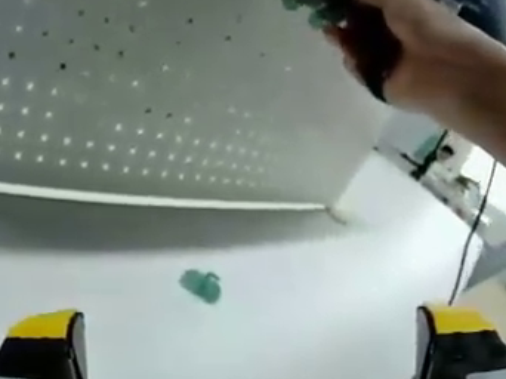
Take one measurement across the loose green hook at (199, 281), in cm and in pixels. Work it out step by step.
Actual span ≈ 4.6 cm
Edges: (184, 272), (221, 294)
Apparent span = √((221 − 184)² + (294 − 272)²) = 43 px
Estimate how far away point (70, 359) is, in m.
0.068
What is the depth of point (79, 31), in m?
0.233
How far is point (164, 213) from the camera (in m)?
0.401
